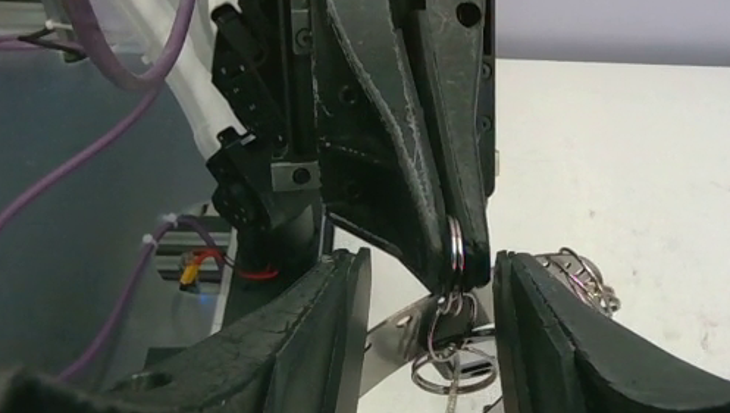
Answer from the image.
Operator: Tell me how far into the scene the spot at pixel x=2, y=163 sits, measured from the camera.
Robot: 64.2 centimeters, roughly.
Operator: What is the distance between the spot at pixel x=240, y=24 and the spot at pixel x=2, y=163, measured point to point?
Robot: Around 42.6 centimeters.
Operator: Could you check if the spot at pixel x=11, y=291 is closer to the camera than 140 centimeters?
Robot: Yes.
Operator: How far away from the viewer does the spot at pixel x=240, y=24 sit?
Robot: It's about 32.4 centimeters away.
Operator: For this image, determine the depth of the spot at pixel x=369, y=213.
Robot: Somewhere near 18.8 centimeters.
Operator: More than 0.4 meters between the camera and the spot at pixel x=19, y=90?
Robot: Yes.
